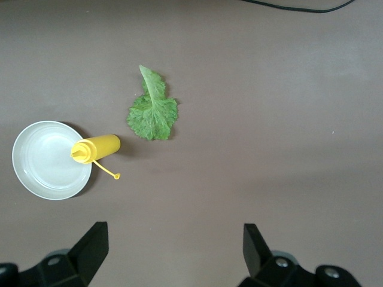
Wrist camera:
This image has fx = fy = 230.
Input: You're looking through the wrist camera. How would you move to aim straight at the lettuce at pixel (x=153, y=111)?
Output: left by 3.0 inches; up by 3.6 inches
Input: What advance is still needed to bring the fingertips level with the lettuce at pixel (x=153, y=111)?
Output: 15.4 inches
